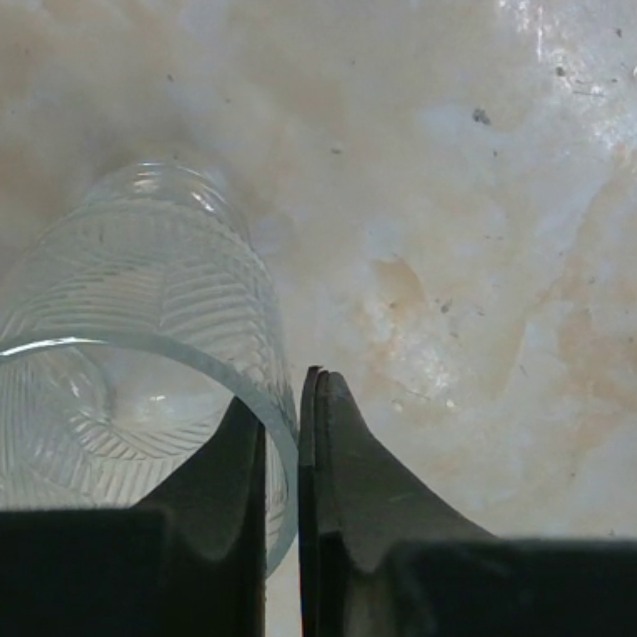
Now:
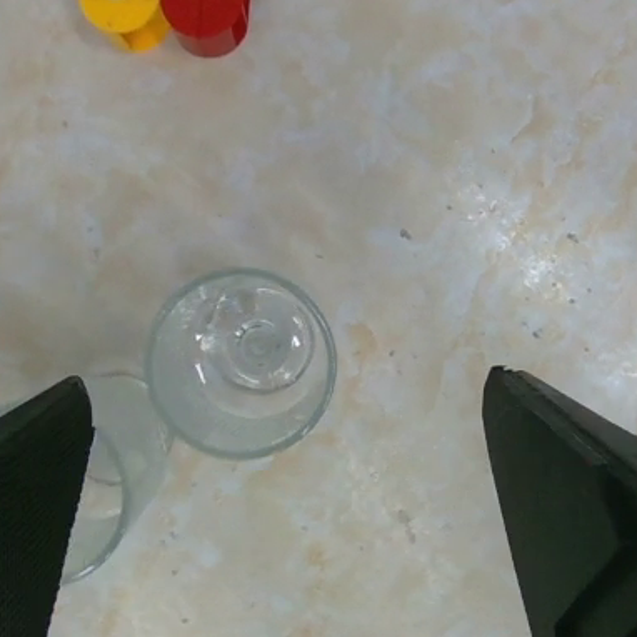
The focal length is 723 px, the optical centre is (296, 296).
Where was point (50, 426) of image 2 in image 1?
on the gripper
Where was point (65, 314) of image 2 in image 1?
out of view
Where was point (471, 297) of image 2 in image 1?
[580, 223]
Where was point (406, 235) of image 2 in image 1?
[482, 118]
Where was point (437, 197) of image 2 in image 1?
[542, 52]
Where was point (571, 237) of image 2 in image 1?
out of view
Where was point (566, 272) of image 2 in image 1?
out of view
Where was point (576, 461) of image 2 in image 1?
on the gripper
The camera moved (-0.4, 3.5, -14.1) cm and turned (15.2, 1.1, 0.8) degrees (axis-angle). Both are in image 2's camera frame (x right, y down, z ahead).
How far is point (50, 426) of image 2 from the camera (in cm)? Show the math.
In image 1: it moves with the camera, so can't triangulate
Depth: about 12.0 cm
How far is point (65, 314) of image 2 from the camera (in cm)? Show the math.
In image 1: out of view, so can't triangulate
Depth: about 36.7 cm
